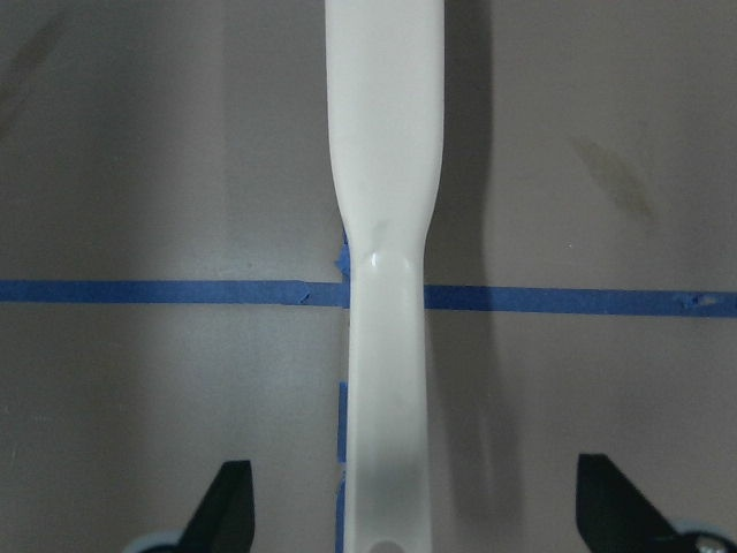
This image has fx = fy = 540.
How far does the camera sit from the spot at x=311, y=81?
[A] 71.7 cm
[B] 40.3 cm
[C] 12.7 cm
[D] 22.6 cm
D
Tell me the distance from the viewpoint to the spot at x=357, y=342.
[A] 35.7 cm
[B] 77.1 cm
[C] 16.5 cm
C
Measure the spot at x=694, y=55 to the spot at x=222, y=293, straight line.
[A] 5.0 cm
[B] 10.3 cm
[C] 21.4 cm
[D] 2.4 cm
C
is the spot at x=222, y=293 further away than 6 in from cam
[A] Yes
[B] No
A
